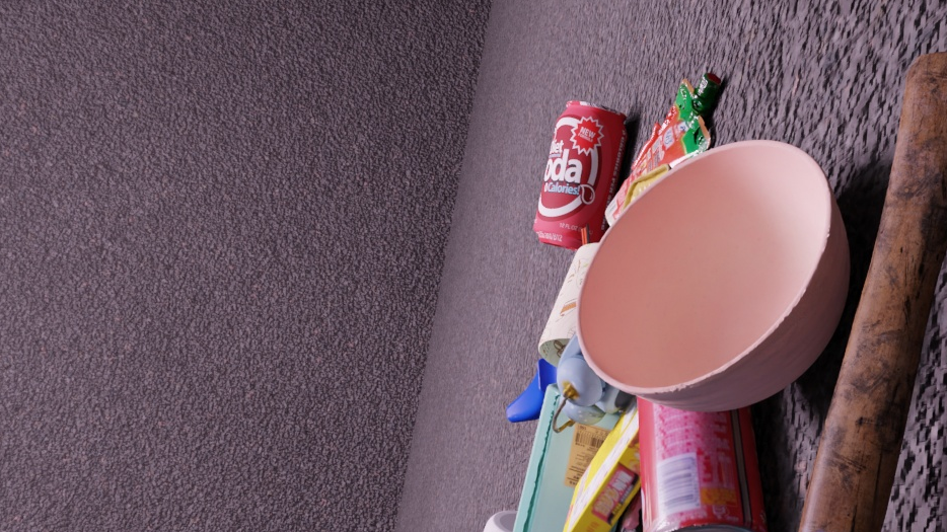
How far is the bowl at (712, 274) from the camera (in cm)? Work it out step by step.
Opposite edges: (583, 281), (849, 281)
Physical size ≈ 13.9 cm
Apparent size = 849 − 583 = 266 px
Focal length ≈ 930 px
Depth = focal length × physical size ÷ apparent size = 930 × 13.9 ÷ 266 = 48.6 cm
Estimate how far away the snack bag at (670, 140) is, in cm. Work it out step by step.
Opposite edges: (707, 71), (610, 226)
Physical size ≈ 14.8 cm
Apparent size = √((707 − 610)² + (226 − 71)²) = 183 px
Depth = focal length × physical size ÷ apparent size = 930 × 14.8 ÷ 183 = 75.2 cm
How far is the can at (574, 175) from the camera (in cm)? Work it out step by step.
Opposite edges: (598, 105), (562, 247)
Physical size ≈ 14.9 cm
Apparent size = √((598 − 562)² + (247 − 105)²) = 146 px
Depth = focal length × physical size ÷ apparent size = 930 × 14.9 ÷ 146 = 94.9 cm
